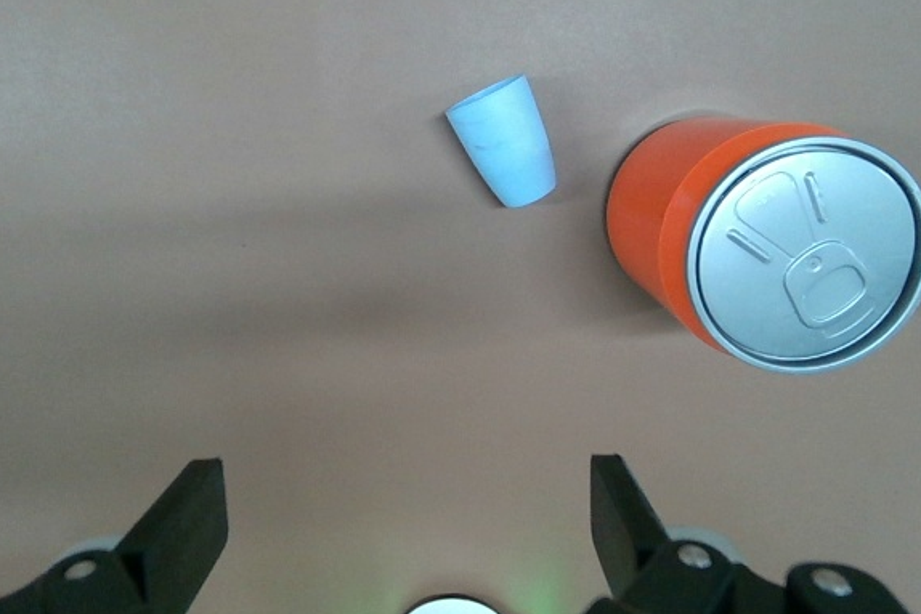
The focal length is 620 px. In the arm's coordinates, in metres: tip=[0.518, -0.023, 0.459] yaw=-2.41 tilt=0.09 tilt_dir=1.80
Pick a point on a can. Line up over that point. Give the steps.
Can: at (778, 236)
Spot straight below the gripper: (455, 208)
Error right in the picture ≈ 0.219 m
Error up in the picture ≈ 0.009 m (as if seen from straight overhead; perspective puts the point's pixel below the landing spot)
Picture right, in the arm's axes = (cos(yaw), sin(yaw)) = (cos(-2.41), sin(-2.41)) = (-0.744, -0.668)
Picture up, in the arm's axes = (-sin(yaw), cos(yaw)) = (0.668, -0.744)
Move = error right · picture right + error up · picture up = 0.219 · (-0.744, -0.668) + 0.009 · (0.668, -0.744) = (-0.157, -0.153) m
Goal = tip + move = (0.518, -0.023) + (-0.157, -0.153) = (0.361, -0.176) m
Length of the move = √((-0.157)² + (-0.153)²) = 0.219 m
Lined up to begin with (within 0.02 m)? 0.219 ≥ 0.02, so no
